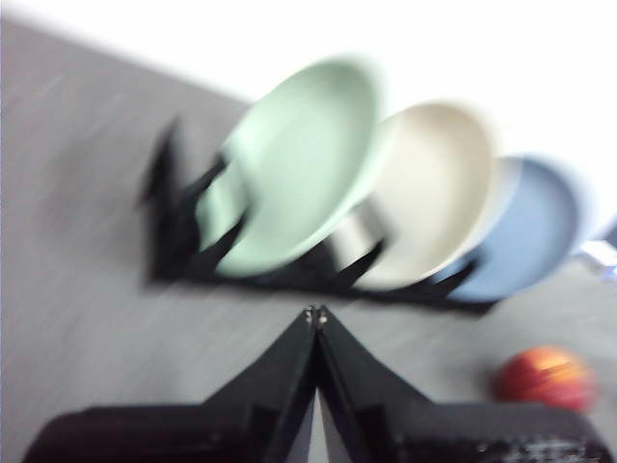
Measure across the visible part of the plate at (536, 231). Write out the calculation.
True size ~ 16.0 cm
Opposite edges: (503, 296), (550, 167)
Size in pixels = sqrt((550 - 503)**2 + (296 - 167)**2) = 137 px
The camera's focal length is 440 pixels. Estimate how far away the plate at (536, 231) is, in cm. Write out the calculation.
Depth = focal length * true size / size in pixels = 440 * 16.0 / 137 = 51.4 cm
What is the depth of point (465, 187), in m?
0.389
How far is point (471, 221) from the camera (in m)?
0.365
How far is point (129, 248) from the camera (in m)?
0.368
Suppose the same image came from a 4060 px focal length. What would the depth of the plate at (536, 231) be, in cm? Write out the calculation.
Depth = focal length * true size / size in pixels = 4060 * 16.0 / 137 = 474.2 cm
